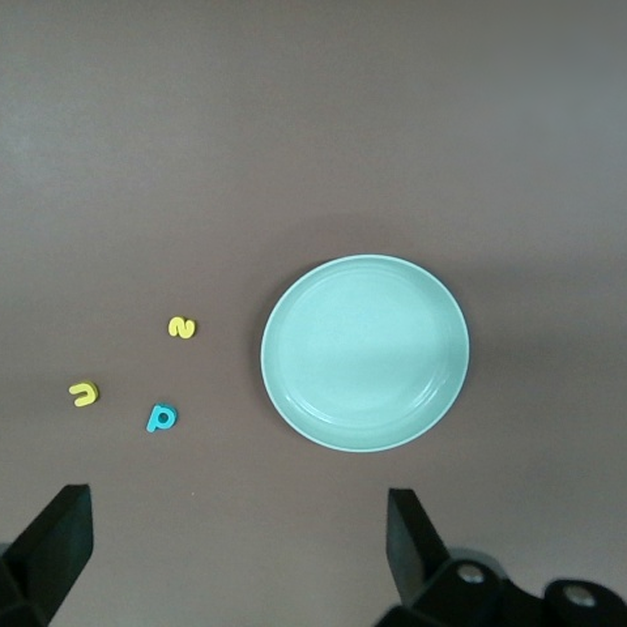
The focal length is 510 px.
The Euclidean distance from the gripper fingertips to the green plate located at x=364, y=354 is 35.4 cm.
